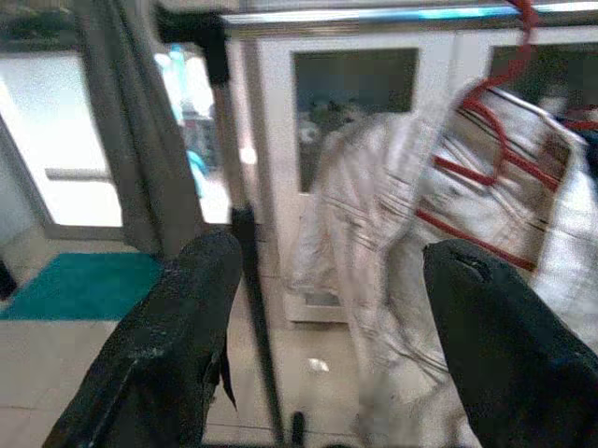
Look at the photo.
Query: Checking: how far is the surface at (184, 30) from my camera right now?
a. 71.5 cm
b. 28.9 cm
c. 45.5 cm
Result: b.
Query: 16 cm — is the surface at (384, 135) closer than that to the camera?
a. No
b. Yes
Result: a.
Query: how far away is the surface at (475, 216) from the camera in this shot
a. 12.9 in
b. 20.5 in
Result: a.
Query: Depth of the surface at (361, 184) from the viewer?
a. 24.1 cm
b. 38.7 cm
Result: b.
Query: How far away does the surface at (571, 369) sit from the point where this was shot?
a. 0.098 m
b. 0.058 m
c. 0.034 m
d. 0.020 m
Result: b.
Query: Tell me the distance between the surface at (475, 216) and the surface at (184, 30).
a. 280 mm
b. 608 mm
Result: a.
